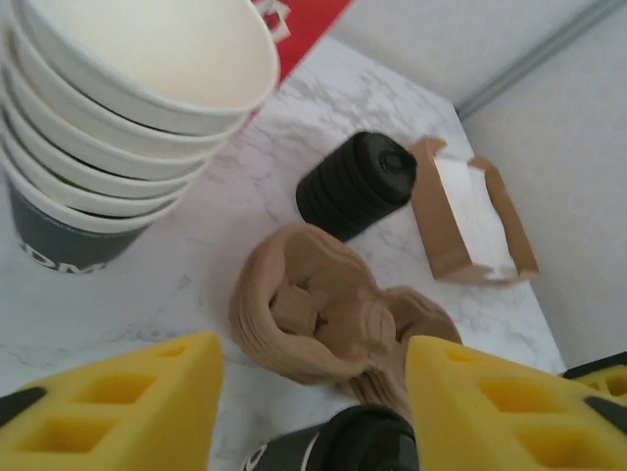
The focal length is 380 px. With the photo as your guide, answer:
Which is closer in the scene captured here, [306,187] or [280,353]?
[280,353]

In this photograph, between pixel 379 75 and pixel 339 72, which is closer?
pixel 339 72

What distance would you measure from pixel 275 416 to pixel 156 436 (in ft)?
0.855

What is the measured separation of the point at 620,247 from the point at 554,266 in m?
0.108

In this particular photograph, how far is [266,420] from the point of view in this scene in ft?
0.951

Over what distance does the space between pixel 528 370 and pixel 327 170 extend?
318 millimetres

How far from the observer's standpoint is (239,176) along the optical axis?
0.379 meters

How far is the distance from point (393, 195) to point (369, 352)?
0.144 metres

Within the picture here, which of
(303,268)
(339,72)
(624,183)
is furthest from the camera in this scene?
(624,183)

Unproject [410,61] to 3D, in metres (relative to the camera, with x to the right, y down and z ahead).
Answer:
(0.194, -0.338, 0.748)

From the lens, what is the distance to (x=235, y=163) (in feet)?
1.255

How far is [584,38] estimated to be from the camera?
2.387 feet

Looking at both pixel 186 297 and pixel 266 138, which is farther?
pixel 266 138

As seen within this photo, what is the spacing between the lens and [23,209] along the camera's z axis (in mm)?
185

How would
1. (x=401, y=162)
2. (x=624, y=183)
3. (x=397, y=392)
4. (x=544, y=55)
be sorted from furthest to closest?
(x=544, y=55), (x=624, y=183), (x=401, y=162), (x=397, y=392)

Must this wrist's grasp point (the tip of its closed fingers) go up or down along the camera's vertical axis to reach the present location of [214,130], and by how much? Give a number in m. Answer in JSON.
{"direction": "up", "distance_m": 0.066}

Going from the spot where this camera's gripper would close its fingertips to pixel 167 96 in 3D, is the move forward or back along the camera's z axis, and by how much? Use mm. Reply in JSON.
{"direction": "forward", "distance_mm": 18}

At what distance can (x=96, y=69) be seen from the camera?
104mm

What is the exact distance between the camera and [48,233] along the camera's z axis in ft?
0.628

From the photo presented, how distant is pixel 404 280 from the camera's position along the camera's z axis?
1.539 feet

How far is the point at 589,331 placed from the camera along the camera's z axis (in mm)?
674

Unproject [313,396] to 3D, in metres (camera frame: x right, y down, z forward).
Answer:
(0.002, 0.138, 0.323)

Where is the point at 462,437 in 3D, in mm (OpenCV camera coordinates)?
(25, 33, 62)

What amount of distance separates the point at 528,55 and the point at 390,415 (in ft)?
2.754

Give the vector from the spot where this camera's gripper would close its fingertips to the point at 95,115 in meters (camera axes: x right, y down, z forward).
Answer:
(-0.068, -0.066, 0.022)

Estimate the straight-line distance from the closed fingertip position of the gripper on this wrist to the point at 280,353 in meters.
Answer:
0.152

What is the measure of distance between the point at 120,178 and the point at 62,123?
1.17 inches
